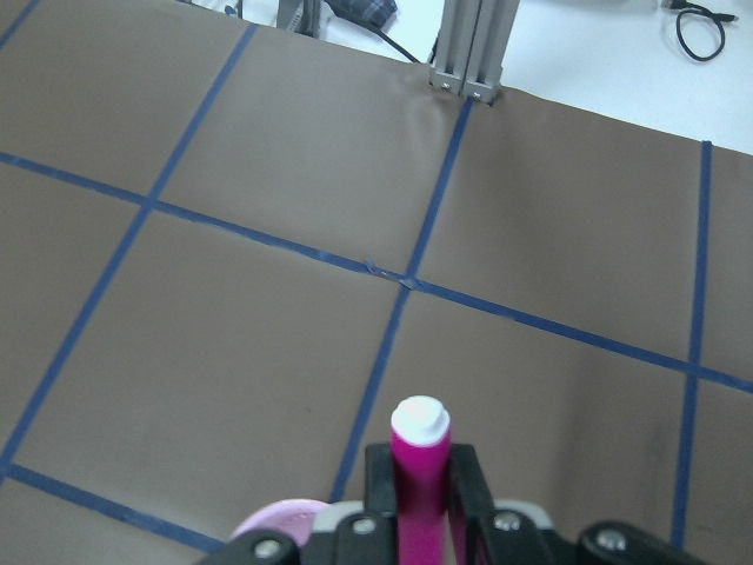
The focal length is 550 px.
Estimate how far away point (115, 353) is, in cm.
44.9
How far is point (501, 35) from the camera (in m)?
0.504
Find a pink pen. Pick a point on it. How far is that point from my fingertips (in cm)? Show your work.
Where the fingertips would meet: pixel (419, 479), depth ≈ 16.0 cm
Pink pen: pixel (419, 417), depth ≈ 13.8 cm
Forward = object depth − fingertip depth = 13.8 − 16.0 = -2.2 cm
Right of the fingertips ≈ -0.2 cm
Down from the fingertips ≈ -2.4 cm
Straight-line distance = √(forward² + right² + down²) = √((-2.2)² + (-0.2)² + (-2.4)²) = 3.3 cm
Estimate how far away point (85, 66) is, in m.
0.593
